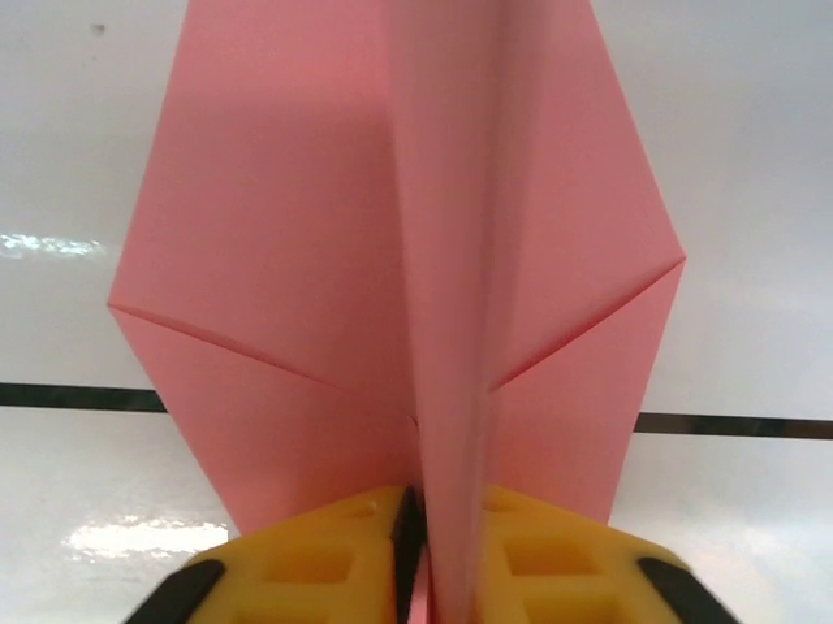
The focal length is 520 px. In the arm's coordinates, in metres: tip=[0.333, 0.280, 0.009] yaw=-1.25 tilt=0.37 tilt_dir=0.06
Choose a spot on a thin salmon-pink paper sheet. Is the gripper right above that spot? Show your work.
Thin salmon-pink paper sheet: pixel (400, 267)
Spot straight below the gripper: (427, 507)
Gap right in the image ~ -0.004 m
Gap up in the image ~ 0.044 m
Image right, in the arm's axes = (cos(yaw), sin(yaw)) = (cos(-1.25), sin(-1.25)) = (0.315, -0.949)
Image up, in the arm's axes = (-sin(yaw), cos(yaw)) = (0.949, 0.315)
Move = gap right * image right + gap up * image up = -0.004 * (0.315, -0.949) + 0.044 * (0.949, 0.315) = (0.040, 0.018) m
Target = tip + move = (0.333, 0.280) + (0.040, 0.018) = (0.373, 0.298) m
Distance to move = sqrt(0.040**2 + 0.018**2) = 0.044 m
Lined up (within 0.02 m)? 0.044 >= 0.02, so no
